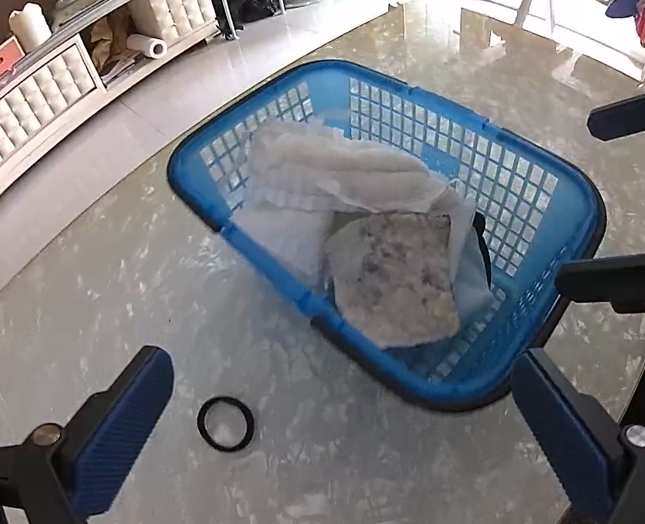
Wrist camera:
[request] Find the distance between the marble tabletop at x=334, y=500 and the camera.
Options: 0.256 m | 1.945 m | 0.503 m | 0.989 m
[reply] 0.256 m
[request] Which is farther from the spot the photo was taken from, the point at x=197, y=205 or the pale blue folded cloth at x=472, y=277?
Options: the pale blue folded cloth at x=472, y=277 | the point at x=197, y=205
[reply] the pale blue folded cloth at x=472, y=277
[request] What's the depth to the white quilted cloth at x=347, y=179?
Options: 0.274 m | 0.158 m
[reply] 0.274 m
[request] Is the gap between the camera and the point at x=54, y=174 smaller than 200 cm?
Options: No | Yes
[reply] Yes
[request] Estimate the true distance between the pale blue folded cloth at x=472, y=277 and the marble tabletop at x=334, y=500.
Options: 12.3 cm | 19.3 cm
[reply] 19.3 cm
